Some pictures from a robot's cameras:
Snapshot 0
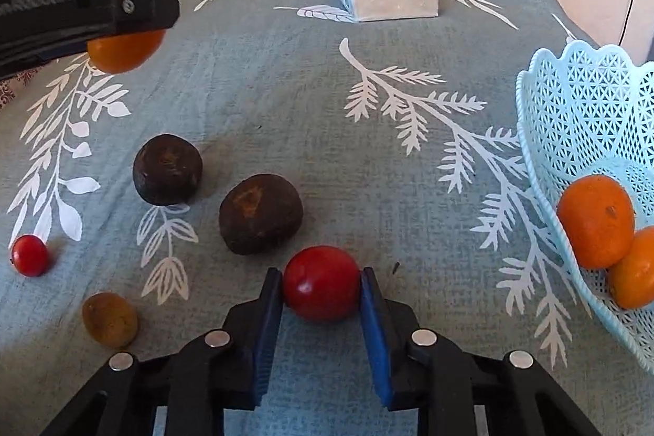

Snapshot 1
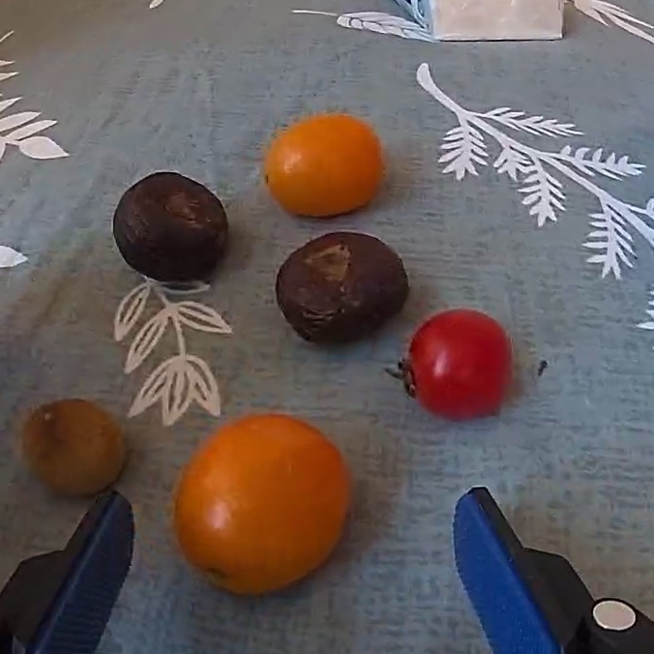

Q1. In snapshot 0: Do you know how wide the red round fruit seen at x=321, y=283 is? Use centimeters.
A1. 3 cm

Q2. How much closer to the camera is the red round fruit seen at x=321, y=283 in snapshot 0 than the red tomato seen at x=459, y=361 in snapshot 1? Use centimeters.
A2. 4 cm

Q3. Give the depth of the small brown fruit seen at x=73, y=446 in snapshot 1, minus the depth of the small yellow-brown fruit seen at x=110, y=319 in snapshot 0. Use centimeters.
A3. 3 cm

